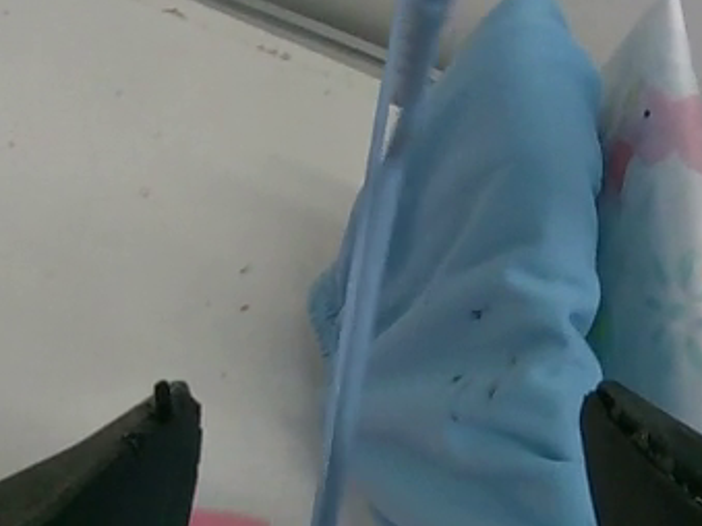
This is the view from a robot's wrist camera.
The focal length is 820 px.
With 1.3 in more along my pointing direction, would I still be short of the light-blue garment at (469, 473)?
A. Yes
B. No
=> A
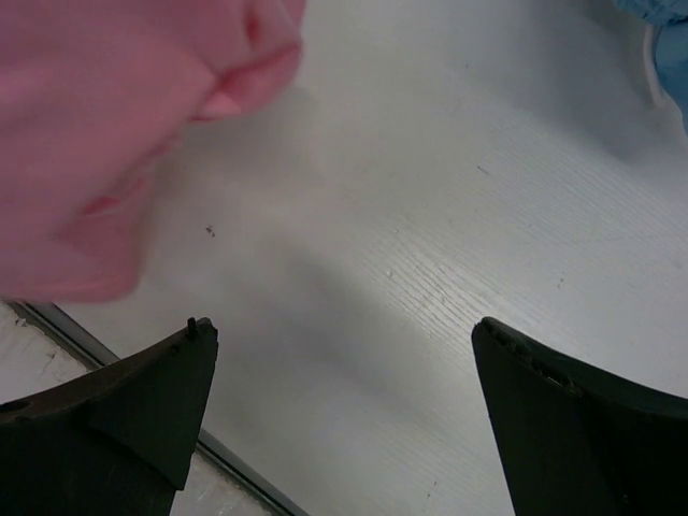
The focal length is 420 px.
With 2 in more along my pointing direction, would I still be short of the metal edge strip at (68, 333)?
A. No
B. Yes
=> B
